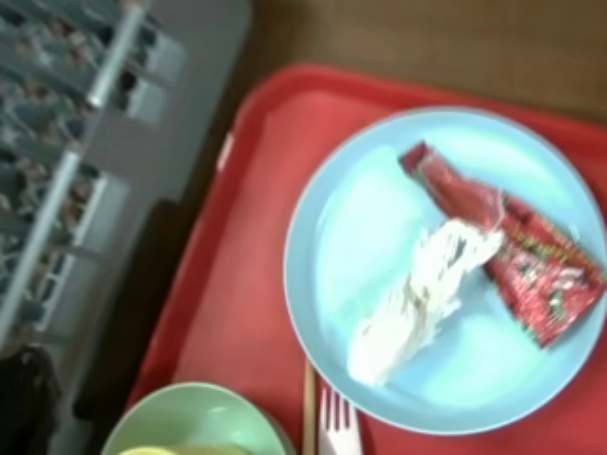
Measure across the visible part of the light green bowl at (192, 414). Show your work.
Real size ≈ 9.8 cm
Opposite edges: (122, 420), (292, 448)
Size in the image = √((292 - 122)² + (448 - 420)²) = 172 px
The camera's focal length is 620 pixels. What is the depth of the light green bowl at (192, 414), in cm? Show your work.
Depth = focal length × real size / size in the image = 620 × 9.8 / 172 = 35.3 cm
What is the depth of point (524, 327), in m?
0.34
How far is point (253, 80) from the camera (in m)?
0.44
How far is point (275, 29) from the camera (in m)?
0.45
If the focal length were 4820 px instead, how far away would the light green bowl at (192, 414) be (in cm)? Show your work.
Depth = focal length × real size / size in the image = 4820 × 9.8 / 172 = 274.6 cm
